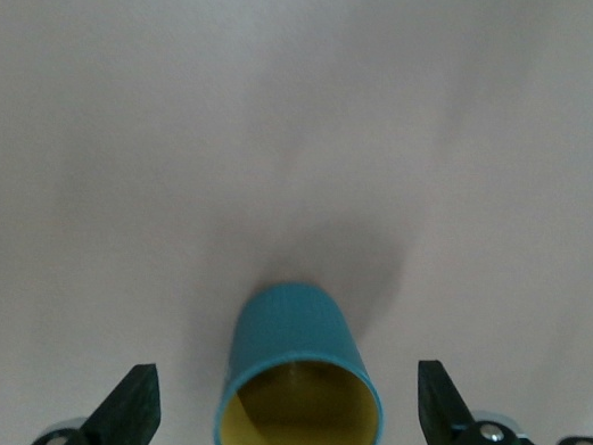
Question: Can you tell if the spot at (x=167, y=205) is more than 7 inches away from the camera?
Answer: yes

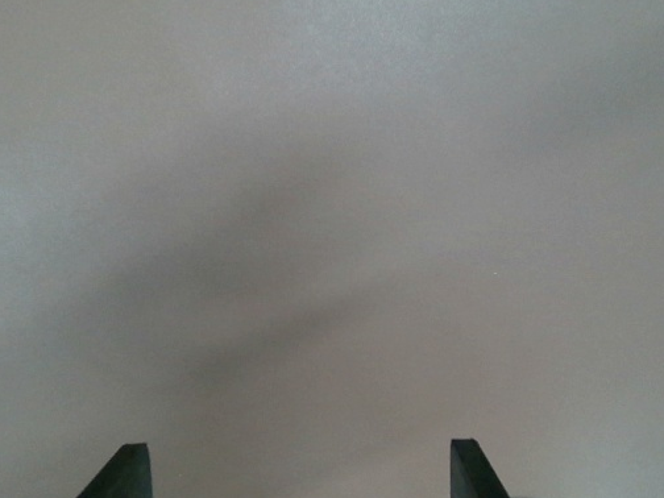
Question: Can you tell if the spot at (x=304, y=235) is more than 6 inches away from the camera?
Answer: yes

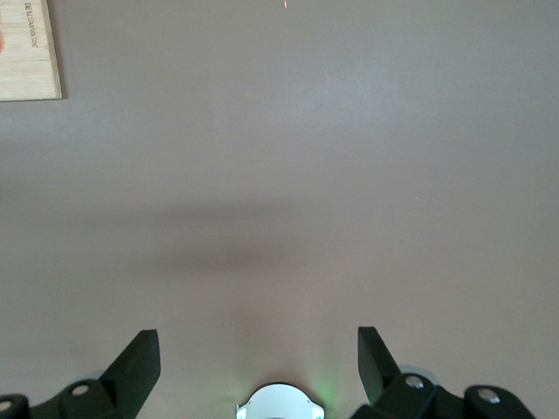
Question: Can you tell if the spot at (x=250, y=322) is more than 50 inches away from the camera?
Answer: no

